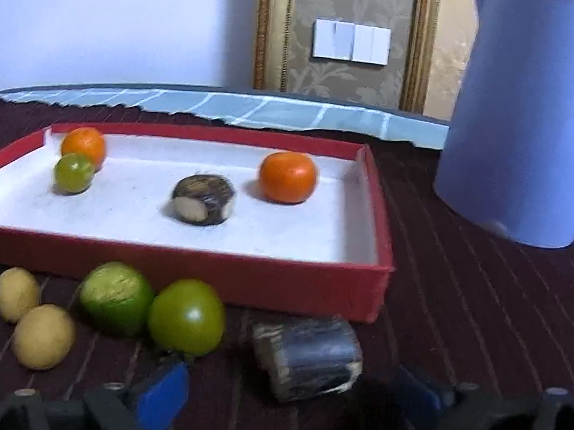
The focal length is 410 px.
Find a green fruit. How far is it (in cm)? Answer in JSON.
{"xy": [187, 315], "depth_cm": 16.1}
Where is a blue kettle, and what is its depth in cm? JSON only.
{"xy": [526, 163], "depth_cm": 26.6}
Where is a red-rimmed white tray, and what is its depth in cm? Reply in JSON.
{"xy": [139, 229], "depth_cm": 25.3}
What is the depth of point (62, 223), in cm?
25.5
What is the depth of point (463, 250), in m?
0.270
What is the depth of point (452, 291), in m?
0.228
